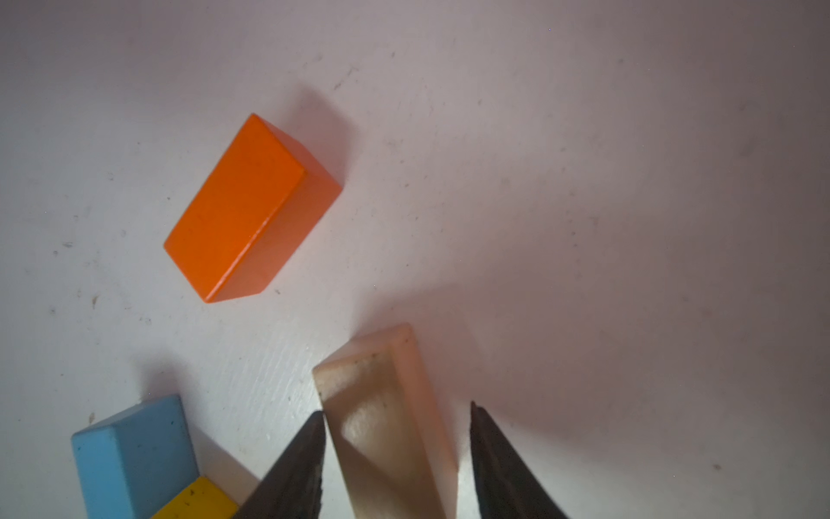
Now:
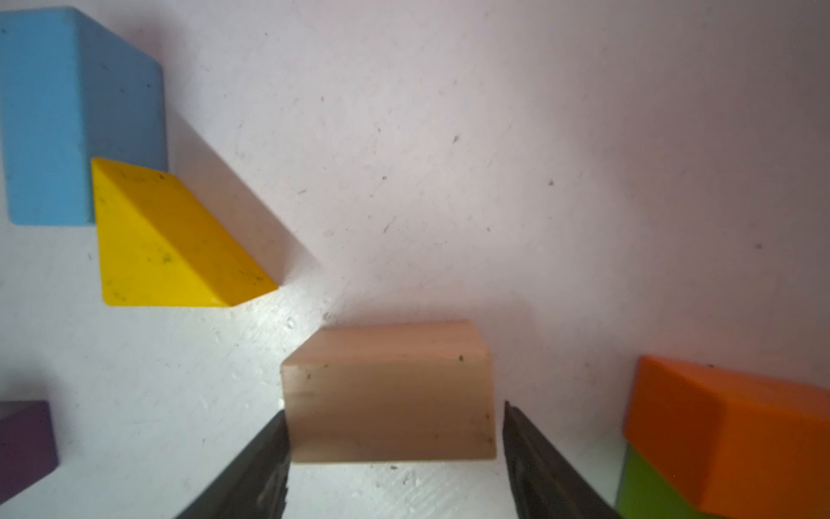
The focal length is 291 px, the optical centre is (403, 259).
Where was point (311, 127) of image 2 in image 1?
[281, 423]
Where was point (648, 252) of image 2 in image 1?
[595, 474]
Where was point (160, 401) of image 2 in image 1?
out of view
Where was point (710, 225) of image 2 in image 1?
[648, 438]
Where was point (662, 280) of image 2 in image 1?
[619, 498]
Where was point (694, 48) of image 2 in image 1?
[570, 287]
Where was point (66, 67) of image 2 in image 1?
[112, 455]
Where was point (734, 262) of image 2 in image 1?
[689, 470]
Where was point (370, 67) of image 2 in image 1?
[311, 370]
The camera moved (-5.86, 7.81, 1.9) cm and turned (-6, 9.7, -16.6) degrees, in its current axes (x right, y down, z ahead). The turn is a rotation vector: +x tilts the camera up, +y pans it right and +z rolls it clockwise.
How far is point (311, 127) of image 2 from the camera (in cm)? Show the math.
In image 1: (281, 423)
Lens distortion: small, but non-square pixels can throw off triangulation
Depth by eye ≈ 10.5 cm
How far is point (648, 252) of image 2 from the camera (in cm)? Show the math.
In image 1: (595, 474)
Lens distortion: small, but non-square pixels can throw off triangulation
Depth by eye ≈ 10.4 cm
